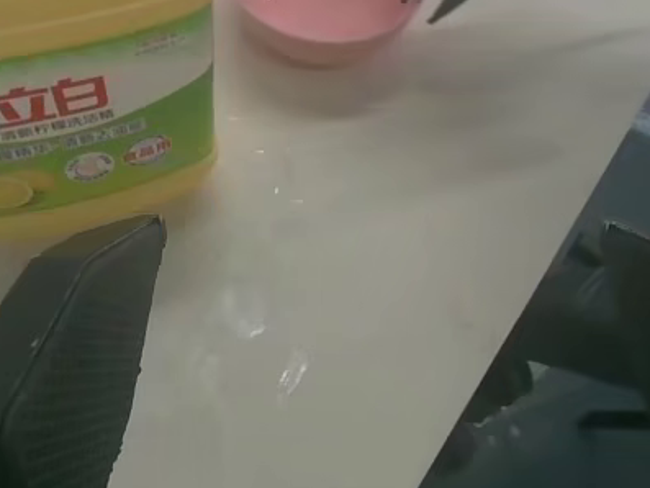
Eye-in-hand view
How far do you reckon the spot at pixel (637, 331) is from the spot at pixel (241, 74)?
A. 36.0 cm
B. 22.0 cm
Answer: A
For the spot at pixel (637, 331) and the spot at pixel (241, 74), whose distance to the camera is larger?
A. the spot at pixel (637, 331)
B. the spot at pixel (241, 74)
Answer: B
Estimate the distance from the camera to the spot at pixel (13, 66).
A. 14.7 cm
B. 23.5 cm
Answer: B
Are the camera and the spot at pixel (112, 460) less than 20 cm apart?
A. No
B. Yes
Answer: B
